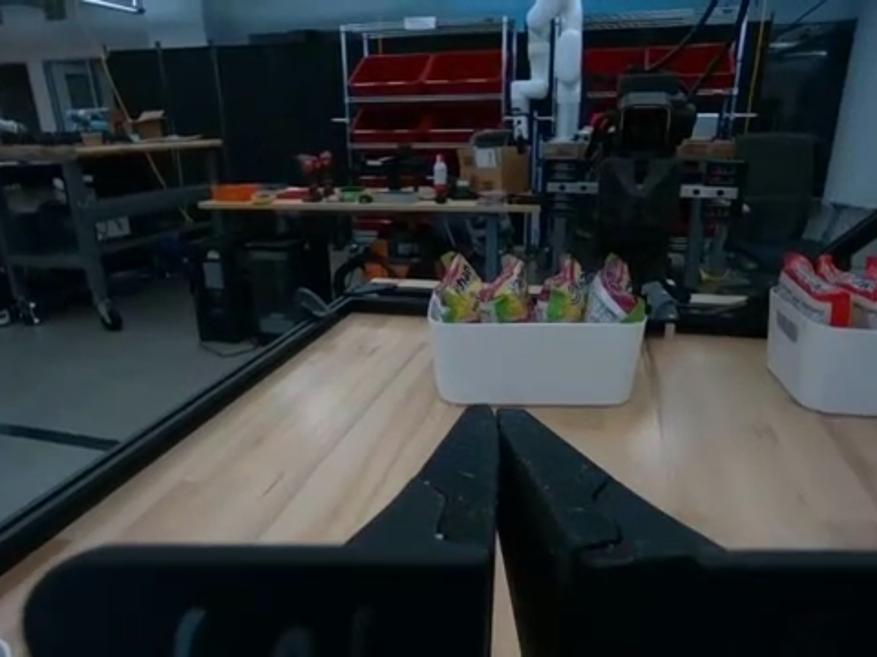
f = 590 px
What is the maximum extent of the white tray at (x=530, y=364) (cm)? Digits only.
18.0
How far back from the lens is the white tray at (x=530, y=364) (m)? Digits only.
0.527
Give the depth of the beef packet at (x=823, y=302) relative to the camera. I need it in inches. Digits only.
19.7
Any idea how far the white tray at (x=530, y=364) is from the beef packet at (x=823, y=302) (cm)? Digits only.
25.4
